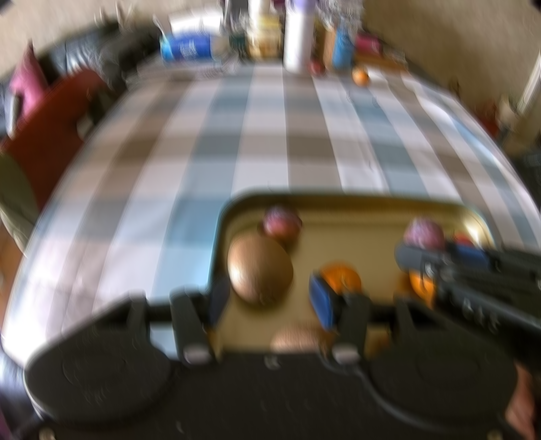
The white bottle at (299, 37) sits 456 mm from the camera.
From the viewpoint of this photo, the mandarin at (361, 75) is 480 mm away.
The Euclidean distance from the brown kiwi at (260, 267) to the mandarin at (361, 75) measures 513 mm.
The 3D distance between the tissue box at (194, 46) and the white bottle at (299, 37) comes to 264 mm.
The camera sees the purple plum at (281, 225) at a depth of 223 mm.
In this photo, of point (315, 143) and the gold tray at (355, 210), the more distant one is point (315, 143).
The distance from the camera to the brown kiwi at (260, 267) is 185 mm.
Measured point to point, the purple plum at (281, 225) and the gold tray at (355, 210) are 92 mm apart.
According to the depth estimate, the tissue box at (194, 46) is 505 mm from the camera.
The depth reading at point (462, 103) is 1533 mm.
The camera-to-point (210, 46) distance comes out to 500 mm.
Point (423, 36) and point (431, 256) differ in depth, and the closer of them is point (431, 256).
